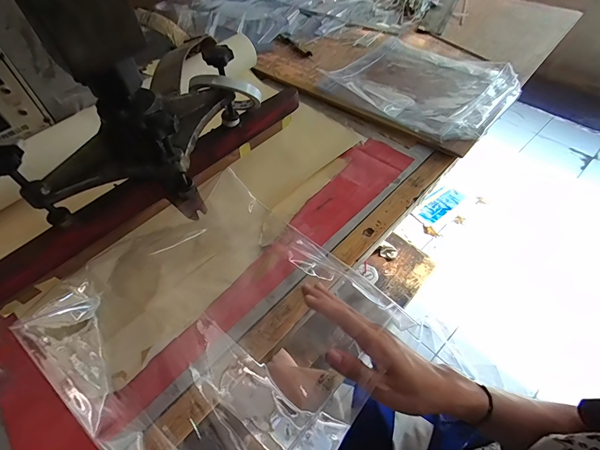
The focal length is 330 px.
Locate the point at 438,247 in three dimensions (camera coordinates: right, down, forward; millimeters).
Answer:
(611, 99, 1448)

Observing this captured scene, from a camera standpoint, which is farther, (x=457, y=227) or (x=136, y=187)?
(x=457, y=227)

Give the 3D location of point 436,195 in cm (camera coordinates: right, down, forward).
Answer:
(65.1, -14.2, 156.7)

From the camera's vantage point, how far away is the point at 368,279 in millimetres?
1199

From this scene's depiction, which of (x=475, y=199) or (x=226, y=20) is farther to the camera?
(x=475, y=199)

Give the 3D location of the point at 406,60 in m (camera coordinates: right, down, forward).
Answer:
(0.231, -0.357, 0.714)

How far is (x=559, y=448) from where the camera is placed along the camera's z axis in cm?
29.3

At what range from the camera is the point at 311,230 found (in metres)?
0.463

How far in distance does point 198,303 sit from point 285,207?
0.174 metres

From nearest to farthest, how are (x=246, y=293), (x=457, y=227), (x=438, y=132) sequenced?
(x=246, y=293) → (x=438, y=132) → (x=457, y=227)

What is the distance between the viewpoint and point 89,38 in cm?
26.3

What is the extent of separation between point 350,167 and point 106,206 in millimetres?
348

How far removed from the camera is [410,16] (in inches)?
33.31

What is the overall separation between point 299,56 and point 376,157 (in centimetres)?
36.0

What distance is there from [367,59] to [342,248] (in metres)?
0.478

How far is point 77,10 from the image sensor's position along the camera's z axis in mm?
247

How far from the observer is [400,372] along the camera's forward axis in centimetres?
30.4

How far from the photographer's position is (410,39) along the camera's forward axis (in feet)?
2.457

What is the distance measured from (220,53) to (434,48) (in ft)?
1.767

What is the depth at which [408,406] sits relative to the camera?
0.297 m

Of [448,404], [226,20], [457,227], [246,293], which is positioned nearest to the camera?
[448,404]

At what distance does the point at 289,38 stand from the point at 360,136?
38.1 cm
